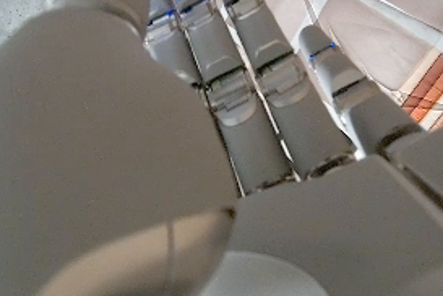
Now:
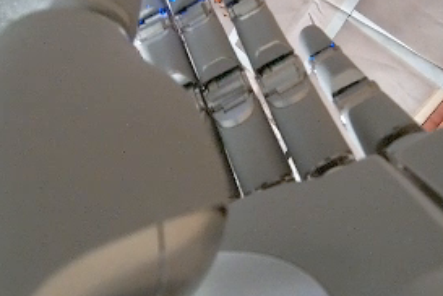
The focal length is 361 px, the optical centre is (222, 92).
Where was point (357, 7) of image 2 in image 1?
out of view
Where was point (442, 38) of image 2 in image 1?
out of view
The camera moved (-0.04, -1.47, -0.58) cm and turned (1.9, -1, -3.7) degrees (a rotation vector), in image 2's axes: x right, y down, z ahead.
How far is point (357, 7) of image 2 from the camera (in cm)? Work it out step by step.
Match in image 1: out of view, so can't triangulate
Depth ≈ 53.1 cm
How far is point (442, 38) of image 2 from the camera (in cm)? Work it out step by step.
Match in image 1: out of view, so can't triangulate
Depth ≈ 46.5 cm
